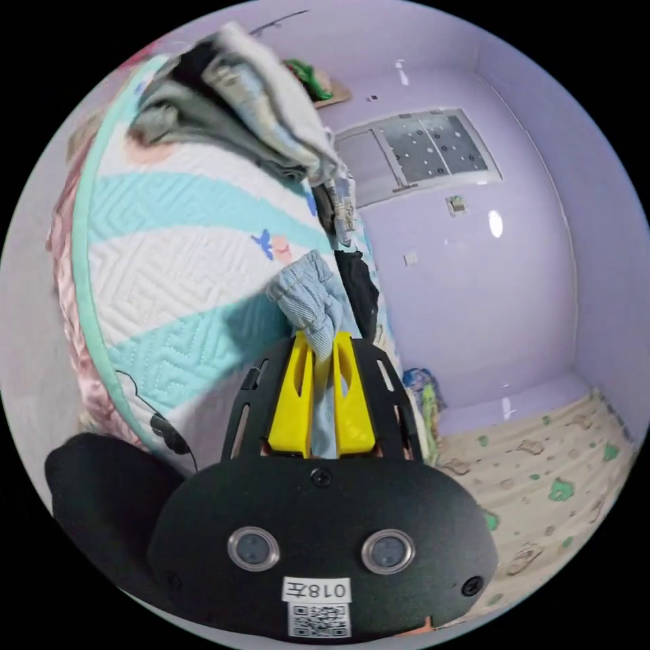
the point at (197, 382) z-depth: 15.7 centimeters
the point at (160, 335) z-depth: 13.4 centimeters
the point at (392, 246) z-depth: 174.1 centimeters
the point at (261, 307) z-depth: 25.1 centimeters
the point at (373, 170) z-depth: 153.8 centimeters
